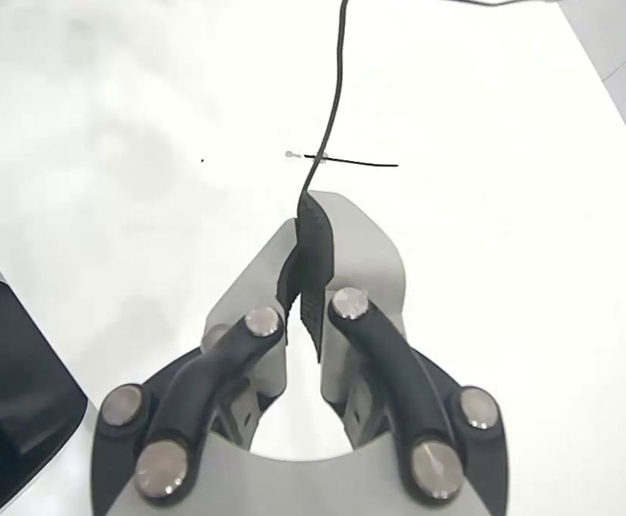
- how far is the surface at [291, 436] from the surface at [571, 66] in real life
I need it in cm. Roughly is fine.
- roughly 48 centimetres
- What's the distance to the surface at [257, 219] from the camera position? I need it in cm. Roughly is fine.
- roughly 30 centimetres
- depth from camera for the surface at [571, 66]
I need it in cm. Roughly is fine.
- roughly 37 centimetres
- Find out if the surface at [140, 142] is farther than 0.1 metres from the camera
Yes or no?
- yes
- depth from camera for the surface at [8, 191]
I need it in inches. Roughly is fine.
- roughly 10 inches
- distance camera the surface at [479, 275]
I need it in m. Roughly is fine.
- roughly 0.35 metres
